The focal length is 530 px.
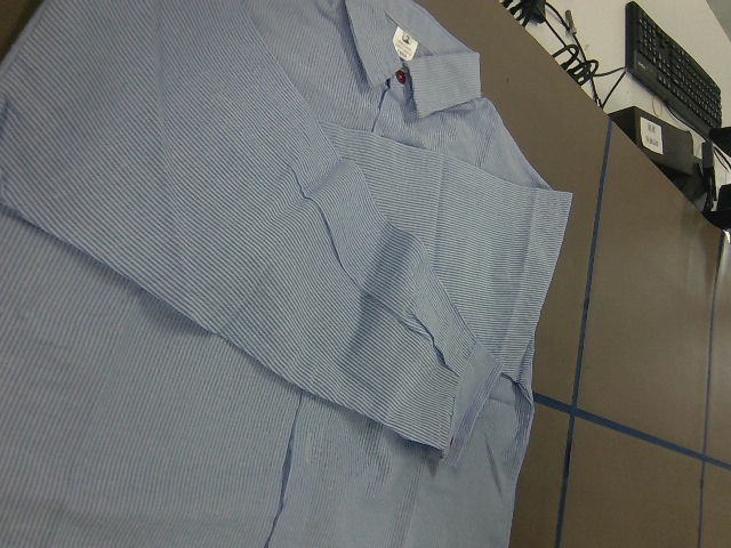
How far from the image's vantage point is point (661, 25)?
1.124 meters

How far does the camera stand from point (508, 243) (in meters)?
0.558

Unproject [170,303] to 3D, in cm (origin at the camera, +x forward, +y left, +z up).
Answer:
(33.5, 12.3, -1.6)

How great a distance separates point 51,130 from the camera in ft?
0.993

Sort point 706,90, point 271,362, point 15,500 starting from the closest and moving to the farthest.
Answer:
1. point 15,500
2. point 271,362
3. point 706,90

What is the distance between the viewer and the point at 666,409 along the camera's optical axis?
783 millimetres

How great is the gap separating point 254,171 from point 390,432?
23.7cm

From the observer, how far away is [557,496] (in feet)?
1.952

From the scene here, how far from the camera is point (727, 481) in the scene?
0.917 metres

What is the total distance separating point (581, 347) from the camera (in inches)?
25.53

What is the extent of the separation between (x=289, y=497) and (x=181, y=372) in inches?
4.89

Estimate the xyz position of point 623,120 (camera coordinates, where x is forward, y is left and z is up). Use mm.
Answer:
(891, -432, 264)

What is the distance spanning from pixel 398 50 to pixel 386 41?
1.8 cm

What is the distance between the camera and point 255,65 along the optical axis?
1.281 ft

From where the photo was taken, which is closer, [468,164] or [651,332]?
[468,164]

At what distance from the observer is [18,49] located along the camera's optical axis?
0.969ft

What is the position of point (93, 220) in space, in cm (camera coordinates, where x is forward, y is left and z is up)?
(31.1, 16.0, 3.3)

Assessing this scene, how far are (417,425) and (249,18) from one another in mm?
346

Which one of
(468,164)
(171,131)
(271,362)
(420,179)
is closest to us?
(171,131)

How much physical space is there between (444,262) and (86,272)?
30.5 centimetres

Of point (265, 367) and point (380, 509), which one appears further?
point (380, 509)

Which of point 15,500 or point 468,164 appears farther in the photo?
point 468,164

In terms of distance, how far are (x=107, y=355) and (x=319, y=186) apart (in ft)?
0.633
